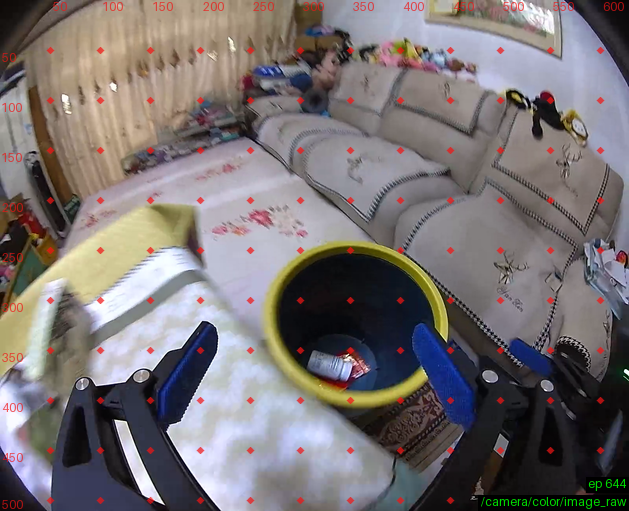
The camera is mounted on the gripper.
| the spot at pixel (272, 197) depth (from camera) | 51.4 inches |
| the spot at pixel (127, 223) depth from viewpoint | 11.2 inches |
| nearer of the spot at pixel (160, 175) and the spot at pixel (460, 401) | the spot at pixel (460, 401) |
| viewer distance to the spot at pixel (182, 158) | 72.4 inches |
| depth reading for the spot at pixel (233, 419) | 6.0 inches |
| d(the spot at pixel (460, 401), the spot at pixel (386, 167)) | 40.7 inches |
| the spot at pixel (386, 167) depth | 37.6 inches |
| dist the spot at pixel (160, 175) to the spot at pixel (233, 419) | 80.6 inches |
